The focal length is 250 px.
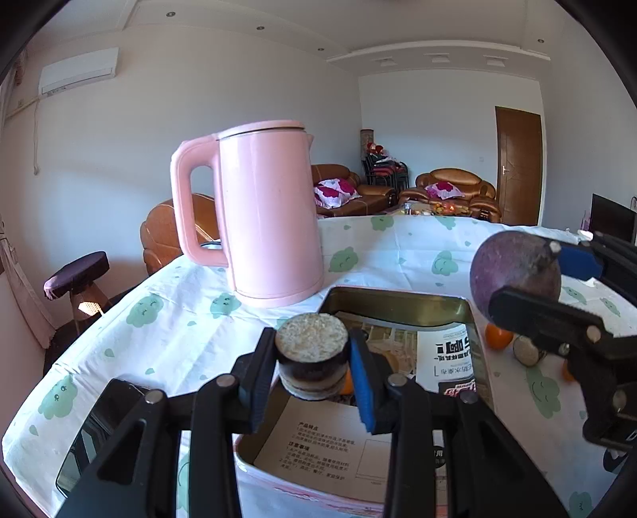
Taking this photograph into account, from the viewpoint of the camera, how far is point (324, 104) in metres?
3.220

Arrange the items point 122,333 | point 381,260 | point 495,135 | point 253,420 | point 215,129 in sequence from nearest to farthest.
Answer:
point 253,420, point 122,333, point 381,260, point 215,129, point 495,135

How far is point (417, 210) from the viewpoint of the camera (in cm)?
200.3

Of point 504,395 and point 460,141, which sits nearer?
point 504,395

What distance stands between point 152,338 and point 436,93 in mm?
4822

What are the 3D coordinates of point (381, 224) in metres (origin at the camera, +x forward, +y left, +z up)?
(0.428, -0.128, 0.089)

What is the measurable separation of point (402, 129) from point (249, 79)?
9.291 ft

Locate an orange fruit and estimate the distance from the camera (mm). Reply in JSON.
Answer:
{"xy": [498, 337], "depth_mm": 184}

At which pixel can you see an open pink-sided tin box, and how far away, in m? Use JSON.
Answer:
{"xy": [402, 307], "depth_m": 0.241}

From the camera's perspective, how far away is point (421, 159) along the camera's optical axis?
3685 mm

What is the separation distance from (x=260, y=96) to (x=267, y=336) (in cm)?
319.8

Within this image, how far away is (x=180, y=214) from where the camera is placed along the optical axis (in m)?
0.251

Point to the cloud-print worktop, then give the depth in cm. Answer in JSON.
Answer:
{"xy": [167, 331], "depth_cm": 26.2}

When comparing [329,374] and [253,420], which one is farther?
[329,374]

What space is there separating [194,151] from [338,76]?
4.543 metres

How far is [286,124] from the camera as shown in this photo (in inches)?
9.33

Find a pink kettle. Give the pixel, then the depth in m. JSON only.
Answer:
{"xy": [267, 223], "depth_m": 0.279}

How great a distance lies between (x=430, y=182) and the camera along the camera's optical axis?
3.391m

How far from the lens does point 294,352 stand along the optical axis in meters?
0.101

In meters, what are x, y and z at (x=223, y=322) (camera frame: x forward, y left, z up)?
(0.282, 0.109, -0.061)

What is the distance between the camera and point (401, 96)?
11.041ft
